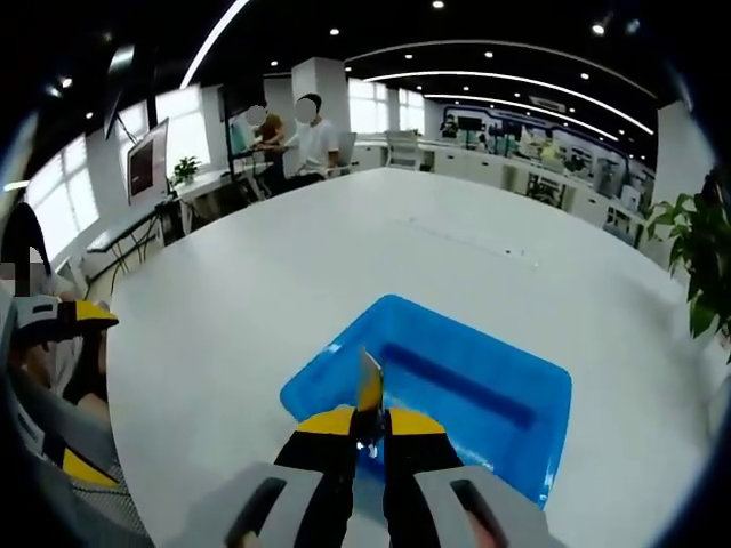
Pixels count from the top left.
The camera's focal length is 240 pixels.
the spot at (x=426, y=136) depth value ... 532.6 centimeters
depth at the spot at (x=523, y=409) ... 15.2 centimeters
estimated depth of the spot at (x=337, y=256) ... 36.9 centimeters
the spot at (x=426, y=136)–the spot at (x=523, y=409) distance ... 675.9 centimeters
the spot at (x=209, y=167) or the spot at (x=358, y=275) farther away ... The spot at (x=209, y=167)
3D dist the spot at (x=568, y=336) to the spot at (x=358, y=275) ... 28.8 centimeters
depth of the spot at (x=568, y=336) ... 21.6 centimeters
